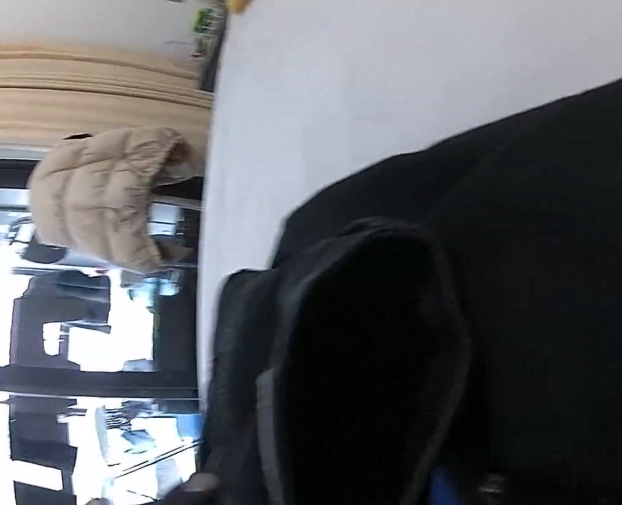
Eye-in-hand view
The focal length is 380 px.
Where in the image do you see a beige jacket, and how far from the camera (in cm)?
Answer:
(106, 198), 117 cm
What depth does the camera see point (185, 387) at? A rough figure will do. Tell me briefly.
Answer:
The camera depth at point (185, 387) is 126 cm.
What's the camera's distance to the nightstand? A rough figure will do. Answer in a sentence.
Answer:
I can't answer that: there isn't a nightstand in the photo.
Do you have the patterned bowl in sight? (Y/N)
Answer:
N.
How far back from the lens is point (117, 241)? A rough figure will do. Tell me briefly.
Answer:
In camera coordinates, point (117, 241) has a depth of 122 cm.
